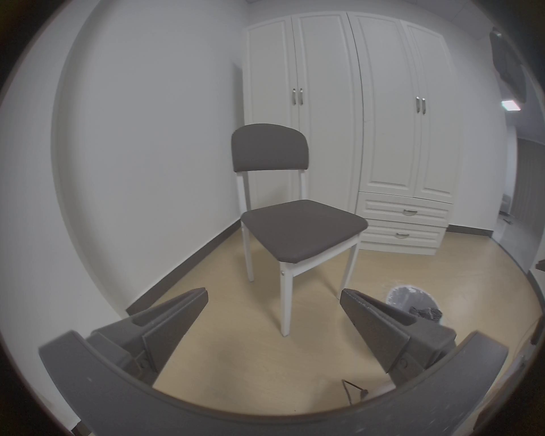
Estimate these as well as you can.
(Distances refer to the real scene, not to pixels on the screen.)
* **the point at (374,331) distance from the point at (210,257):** 112.5 centimetres
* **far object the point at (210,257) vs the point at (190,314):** The point at (210,257)
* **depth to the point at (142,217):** 57.5 centimetres
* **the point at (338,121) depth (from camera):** 74.5 centimetres
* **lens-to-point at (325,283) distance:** 76.0 centimetres
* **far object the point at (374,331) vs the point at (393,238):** The point at (393,238)
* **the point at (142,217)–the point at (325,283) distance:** 102.7 centimetres
